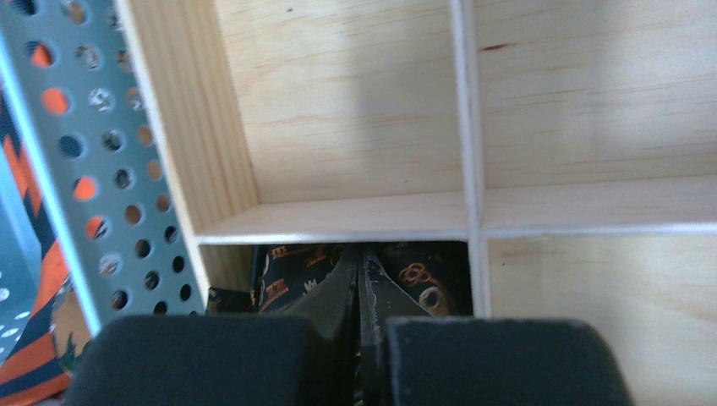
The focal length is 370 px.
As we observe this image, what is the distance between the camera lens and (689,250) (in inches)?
5.17

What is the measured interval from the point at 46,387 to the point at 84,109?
0.148 m

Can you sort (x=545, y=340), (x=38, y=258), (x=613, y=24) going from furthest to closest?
(x=38, y=258) > (x=613, y=24) > (x=545, y=340)

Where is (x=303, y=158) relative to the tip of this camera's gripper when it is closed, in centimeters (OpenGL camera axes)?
(-2.7, 4.1, -2.1)

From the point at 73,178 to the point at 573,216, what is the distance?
6.39 inches

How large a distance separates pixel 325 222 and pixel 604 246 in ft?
0.354

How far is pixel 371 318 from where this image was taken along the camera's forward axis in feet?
0.250

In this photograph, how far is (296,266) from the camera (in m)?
0.135

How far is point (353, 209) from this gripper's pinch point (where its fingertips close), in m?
0.018

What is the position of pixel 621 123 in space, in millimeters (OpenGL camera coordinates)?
(91, 29, -126)

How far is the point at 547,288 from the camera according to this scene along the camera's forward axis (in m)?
0.152

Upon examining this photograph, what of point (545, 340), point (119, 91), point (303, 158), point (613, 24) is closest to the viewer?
point (545, 340)

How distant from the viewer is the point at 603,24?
4.72 inches

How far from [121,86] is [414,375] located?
0.521ft

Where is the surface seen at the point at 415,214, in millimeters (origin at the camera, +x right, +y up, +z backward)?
(19, -3, -131)

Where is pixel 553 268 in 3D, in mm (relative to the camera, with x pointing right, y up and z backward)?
(78, -25, -149)

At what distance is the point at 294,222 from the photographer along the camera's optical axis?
14.2cm

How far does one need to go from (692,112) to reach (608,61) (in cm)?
3.1

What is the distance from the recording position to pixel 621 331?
0.147 meters

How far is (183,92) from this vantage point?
144 mm

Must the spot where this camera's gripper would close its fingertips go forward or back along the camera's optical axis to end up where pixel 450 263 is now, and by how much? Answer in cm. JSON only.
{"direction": "back", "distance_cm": 1.9}

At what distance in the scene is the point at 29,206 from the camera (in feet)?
0.780

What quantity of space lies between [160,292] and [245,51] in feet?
0.371

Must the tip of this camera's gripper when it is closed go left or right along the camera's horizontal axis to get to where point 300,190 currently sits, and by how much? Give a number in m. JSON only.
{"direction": "left", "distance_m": 0.029}

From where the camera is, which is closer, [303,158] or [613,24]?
[613,24]

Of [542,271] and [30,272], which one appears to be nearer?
[542,271]

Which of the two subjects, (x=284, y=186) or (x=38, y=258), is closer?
(x=284, y=186)
